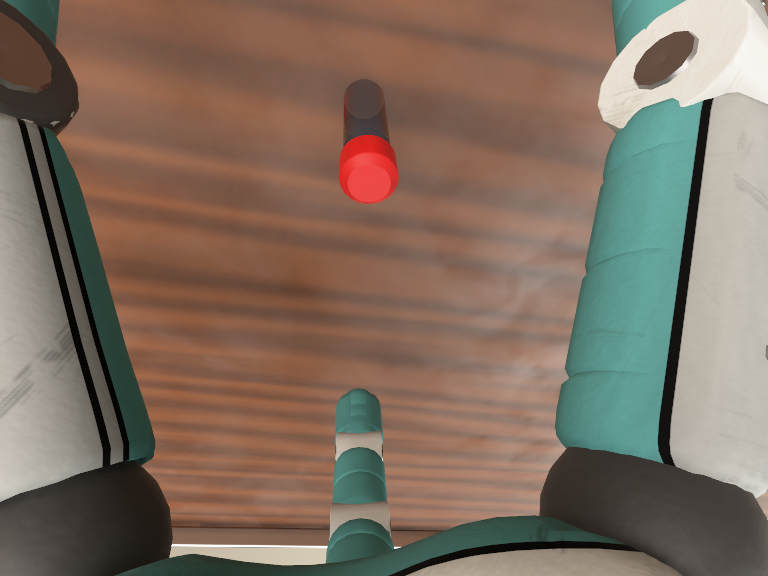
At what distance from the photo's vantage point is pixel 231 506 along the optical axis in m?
0.336

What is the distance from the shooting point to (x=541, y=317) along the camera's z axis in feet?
0.725

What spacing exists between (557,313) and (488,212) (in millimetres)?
67

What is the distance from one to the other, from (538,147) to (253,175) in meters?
0.093

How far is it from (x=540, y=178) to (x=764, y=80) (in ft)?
0.394

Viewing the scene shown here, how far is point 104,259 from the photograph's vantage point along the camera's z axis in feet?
0.609

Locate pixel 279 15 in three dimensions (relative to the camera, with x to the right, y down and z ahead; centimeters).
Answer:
(-2.8, -7.2, 13.2)

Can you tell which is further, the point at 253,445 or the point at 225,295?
the point at 253,445

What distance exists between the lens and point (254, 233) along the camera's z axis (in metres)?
0.181

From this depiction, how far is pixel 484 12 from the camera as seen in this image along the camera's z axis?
5.30 inches

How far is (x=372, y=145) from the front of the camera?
115mm

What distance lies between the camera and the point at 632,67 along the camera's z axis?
0.204ft

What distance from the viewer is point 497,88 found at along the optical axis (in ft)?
0.489

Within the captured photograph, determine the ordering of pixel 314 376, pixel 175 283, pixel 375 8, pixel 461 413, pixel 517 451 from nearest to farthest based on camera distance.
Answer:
1. pixel 375 8
2. pixel 175 283
3. pixel 314 376
4. pixel 461 413
5. pixel 517 451

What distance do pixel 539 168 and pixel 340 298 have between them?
0.091m

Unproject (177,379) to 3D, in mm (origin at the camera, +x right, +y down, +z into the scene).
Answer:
(-98, 43, 238)

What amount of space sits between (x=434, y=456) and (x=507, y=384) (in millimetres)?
78

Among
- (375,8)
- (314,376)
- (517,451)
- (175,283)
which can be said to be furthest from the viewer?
(517,451)

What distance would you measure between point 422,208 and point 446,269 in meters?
0.031

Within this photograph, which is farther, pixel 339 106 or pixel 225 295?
pixel 225 295

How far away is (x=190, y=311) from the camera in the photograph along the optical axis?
0.207 meters

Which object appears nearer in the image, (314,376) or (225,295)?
(225,295)

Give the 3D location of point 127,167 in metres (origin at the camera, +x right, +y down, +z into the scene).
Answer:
(-0.082, -0.038, 0.160)
